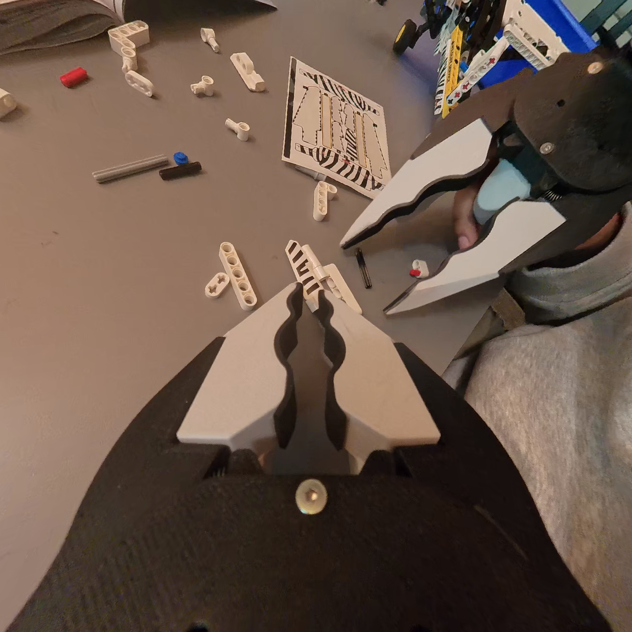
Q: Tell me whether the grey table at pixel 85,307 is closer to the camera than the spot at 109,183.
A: Yes.
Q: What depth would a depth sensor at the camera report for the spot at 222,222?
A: 15.9 centimeters.
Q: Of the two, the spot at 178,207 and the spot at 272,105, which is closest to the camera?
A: The spot at 178,207.
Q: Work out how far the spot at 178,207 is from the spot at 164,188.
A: 1.4 centimeters.
